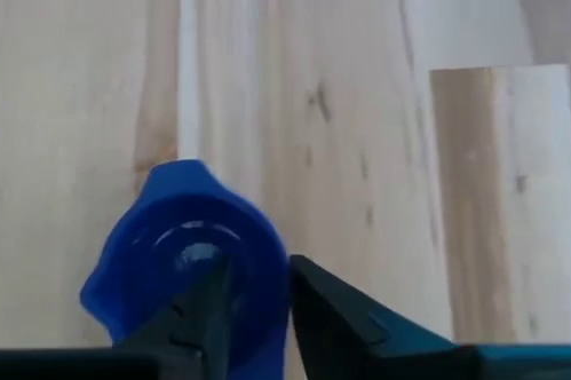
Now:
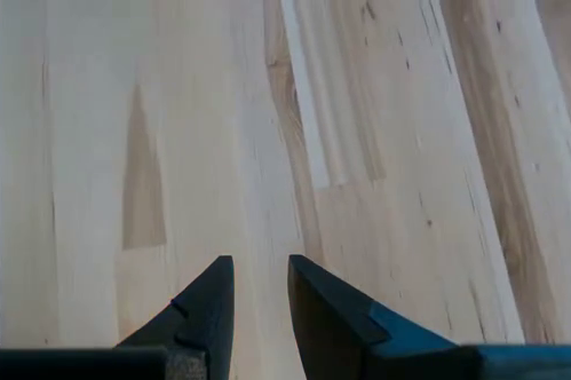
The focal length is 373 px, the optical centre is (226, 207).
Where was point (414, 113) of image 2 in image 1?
hidden
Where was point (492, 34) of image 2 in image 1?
[508, 195]
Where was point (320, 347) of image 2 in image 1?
on the gripper
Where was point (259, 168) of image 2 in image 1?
hidden
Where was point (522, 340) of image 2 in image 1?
out of view
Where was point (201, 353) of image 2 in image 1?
on the gripper
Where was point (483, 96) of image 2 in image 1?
[480, 302]
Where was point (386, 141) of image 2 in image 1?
hidden
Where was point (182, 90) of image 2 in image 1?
out of view
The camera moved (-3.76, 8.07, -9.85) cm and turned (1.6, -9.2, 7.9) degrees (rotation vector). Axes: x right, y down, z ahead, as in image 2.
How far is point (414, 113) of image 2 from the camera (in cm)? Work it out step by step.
Same point in image 1: hidden, so can't triangulate
Estimated depth ≈ 20.8 cm
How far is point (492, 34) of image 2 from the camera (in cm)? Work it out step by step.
Same point in image 1: (508, 195)
Lens distortion: small
Without the rotation = (508, 195) rotated by (-1.6, 9.2, -7.9) degrees = (611, 155)
Disparity in y = 155 - 34 = 121 px
Pixels from centre = 155 - 207 = -52 px
Depth = (focal length × move down - pixels from centre × move ahead) / disparity = (373 × 8.07 - (-52) × (-9.85)) / 121 = (3010.11 - 512.2) / 121 = 2497.91 / 121 = 20.6 cm
